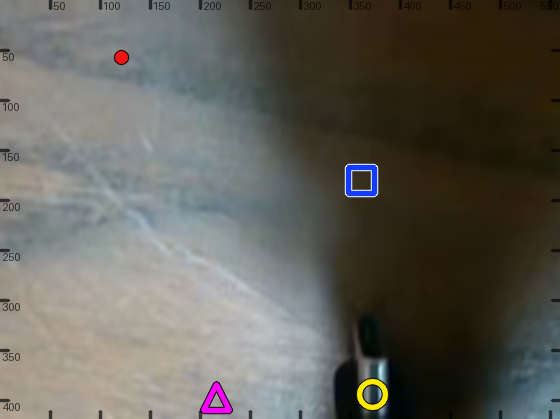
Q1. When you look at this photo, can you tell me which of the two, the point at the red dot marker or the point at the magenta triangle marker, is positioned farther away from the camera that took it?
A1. the point at the magenta triangle marker

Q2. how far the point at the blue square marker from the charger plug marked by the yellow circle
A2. 25 millimetres

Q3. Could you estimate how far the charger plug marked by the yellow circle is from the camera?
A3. 79 millimetres

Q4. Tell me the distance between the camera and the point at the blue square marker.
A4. 65 millimetres

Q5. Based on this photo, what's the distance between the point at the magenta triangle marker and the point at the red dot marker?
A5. 39 millimetres

